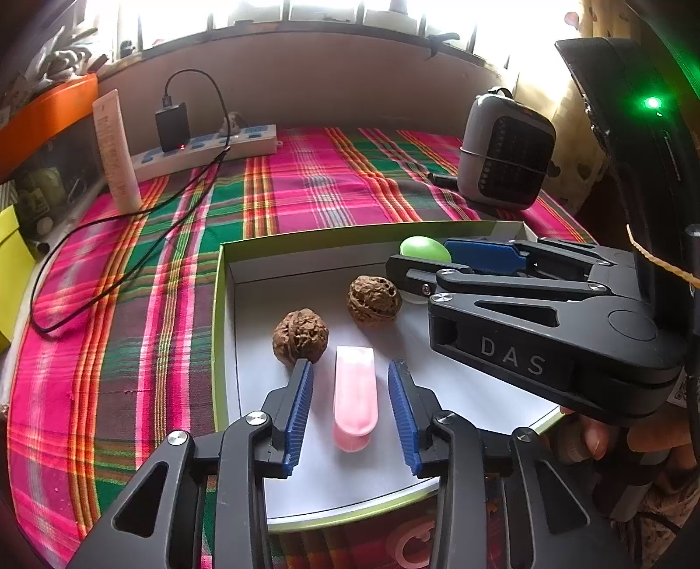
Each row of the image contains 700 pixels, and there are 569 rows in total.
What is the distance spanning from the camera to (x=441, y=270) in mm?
106

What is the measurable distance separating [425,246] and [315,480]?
142 mm

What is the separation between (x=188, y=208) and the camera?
0.738ft

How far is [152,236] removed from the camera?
0.639 feet

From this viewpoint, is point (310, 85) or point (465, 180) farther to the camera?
point (310, 85)

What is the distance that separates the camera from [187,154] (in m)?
0.272

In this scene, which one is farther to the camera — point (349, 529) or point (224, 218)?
point (224, 218)

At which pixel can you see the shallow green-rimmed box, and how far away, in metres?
(219, 307), 0.121 metres

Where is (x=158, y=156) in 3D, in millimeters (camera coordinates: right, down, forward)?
(-269, -197, 269)

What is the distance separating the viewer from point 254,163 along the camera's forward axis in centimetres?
29.0

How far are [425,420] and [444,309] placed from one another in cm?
3.5

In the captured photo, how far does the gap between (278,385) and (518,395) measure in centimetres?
13.9

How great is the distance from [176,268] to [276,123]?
386 mm

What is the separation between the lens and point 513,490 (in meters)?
0.048

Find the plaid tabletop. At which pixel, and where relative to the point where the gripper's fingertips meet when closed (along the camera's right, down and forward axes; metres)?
(131, 307), offset (-0.156, -0.028, 0.017)

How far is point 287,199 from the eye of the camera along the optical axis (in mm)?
237

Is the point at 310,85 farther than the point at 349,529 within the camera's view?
Yes

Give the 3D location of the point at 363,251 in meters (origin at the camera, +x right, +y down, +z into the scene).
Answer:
(0.009, -0.030, 0.176)

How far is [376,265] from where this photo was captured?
7.38 inches
